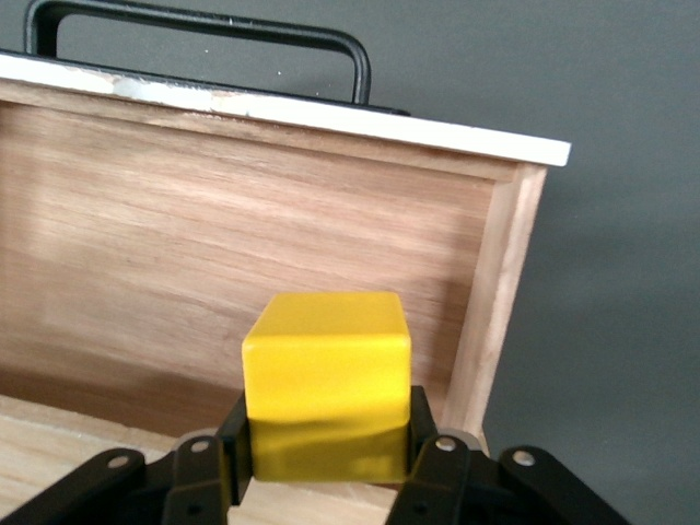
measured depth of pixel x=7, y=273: 26.5 cm.
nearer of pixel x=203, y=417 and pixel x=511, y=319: Pixel x=203, y=417.
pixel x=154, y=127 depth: 23.4 cm.
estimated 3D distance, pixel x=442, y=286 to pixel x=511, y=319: 16.4 cm.
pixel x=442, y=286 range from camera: 24.3 cm.
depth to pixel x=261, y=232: 24.4 cm.
